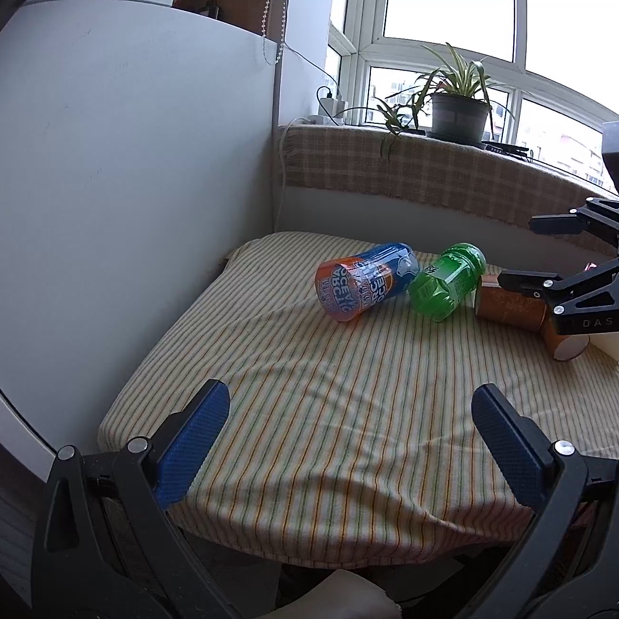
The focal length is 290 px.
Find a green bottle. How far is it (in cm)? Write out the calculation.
Position in the image: (443, 284)
Opposite edges: (431, 264), (464, 297)
Span in the image = √((464 − 431)² + (297 − 264)²) = 47 px
Actual span ≈ 5.4 cm
Distance from the camera = focal length × actual span ÷ span in the image = 290 × 5.4 ÷ 47 = 33.3 cm
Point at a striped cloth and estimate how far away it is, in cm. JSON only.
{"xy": [347, 454], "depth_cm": 19.1}
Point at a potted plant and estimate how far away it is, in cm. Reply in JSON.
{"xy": [459, 114], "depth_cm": 50.9}
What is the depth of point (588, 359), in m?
0.283
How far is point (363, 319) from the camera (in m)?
0.327
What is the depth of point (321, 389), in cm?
24.0
